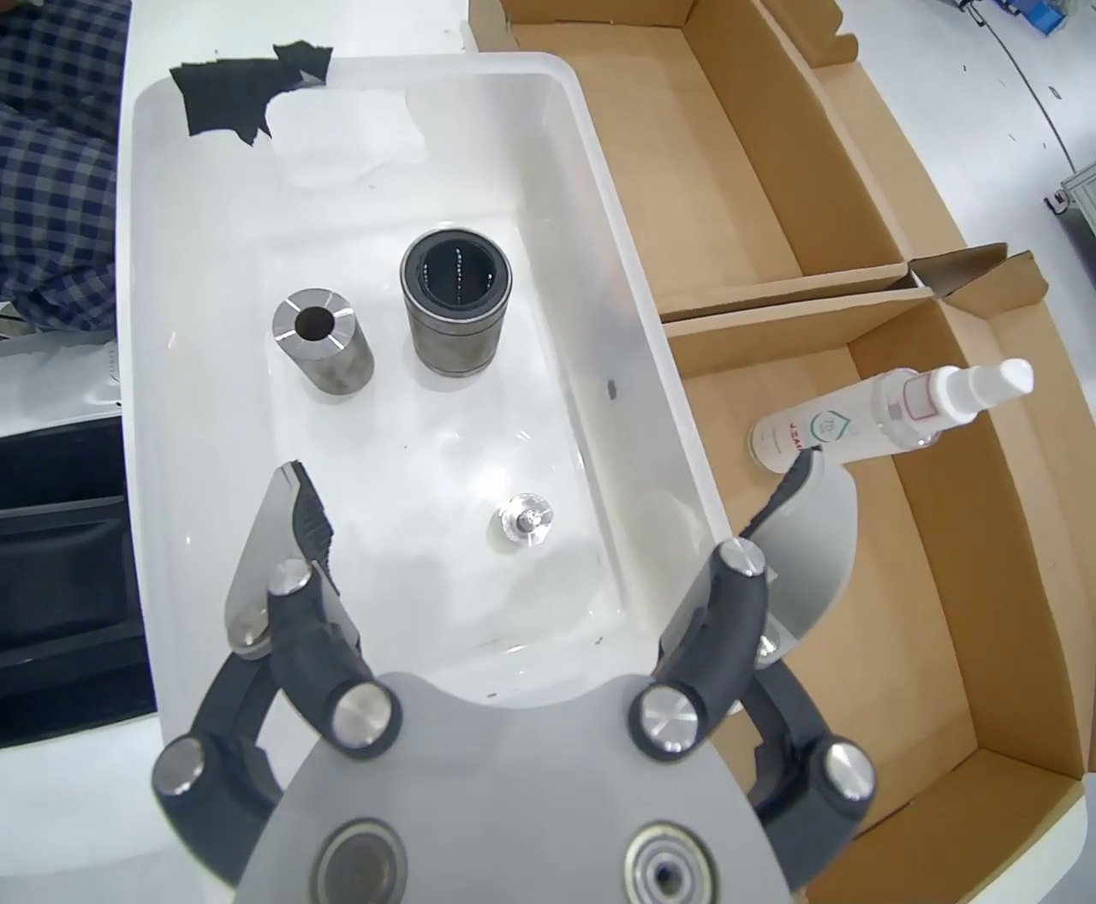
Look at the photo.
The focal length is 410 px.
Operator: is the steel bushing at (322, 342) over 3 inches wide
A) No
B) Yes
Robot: A) No
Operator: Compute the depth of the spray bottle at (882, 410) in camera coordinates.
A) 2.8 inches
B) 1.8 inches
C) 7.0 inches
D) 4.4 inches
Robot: C) 7.0 inches
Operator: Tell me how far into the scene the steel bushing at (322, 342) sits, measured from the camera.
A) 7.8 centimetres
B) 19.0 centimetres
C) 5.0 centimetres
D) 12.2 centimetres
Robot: B) 19.0 centimetres
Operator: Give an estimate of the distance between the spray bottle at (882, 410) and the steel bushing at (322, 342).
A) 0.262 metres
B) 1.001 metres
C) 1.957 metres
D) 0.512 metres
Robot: A) 0.262 metres
